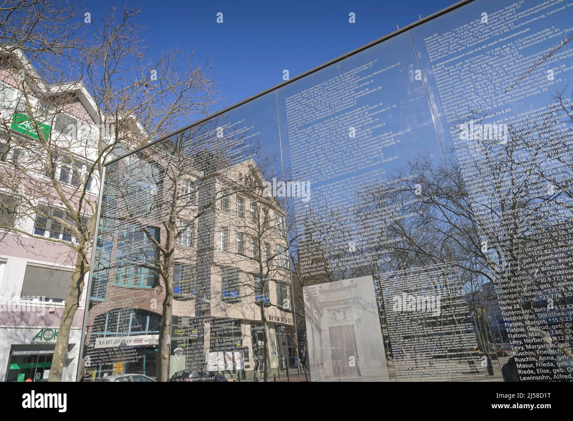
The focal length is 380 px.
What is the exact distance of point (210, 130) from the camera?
590cm

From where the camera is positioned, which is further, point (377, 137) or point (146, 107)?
point (146, 107)

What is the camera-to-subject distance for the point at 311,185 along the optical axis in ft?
14.4

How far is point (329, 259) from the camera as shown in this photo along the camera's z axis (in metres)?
4.00

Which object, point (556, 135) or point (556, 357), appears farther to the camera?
point (556, 135)

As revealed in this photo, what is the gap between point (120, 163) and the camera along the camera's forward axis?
686 centimetres

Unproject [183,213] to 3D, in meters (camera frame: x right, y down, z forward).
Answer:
(-1.53, 0.04, 5.59)

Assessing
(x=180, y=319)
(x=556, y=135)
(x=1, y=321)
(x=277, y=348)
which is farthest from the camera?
(x=1, y=321)

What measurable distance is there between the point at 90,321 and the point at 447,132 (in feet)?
18.3

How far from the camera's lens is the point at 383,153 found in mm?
4066

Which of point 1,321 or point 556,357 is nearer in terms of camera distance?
point 556,357

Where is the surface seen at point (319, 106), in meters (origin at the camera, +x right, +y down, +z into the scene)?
(0.42, -1.32, 4.78)

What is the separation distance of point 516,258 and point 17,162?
10.2m

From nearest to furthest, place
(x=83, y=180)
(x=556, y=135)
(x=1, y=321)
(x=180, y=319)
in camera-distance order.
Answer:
(x=556, y=135)
(x=180, y=319)
(x=83, y=180)
(x=1, y=321)

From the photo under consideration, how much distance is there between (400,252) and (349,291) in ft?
2.10

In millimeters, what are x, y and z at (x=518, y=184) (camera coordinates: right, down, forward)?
(2051, -228, 3322)

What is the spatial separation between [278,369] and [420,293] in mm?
1730

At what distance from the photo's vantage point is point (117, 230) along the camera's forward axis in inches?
244

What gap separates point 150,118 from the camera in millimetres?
10422

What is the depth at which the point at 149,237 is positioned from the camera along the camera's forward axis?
18.5 feet

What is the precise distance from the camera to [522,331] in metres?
2.93

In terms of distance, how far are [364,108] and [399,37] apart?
0.98m

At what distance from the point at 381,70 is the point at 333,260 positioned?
92.3 inches
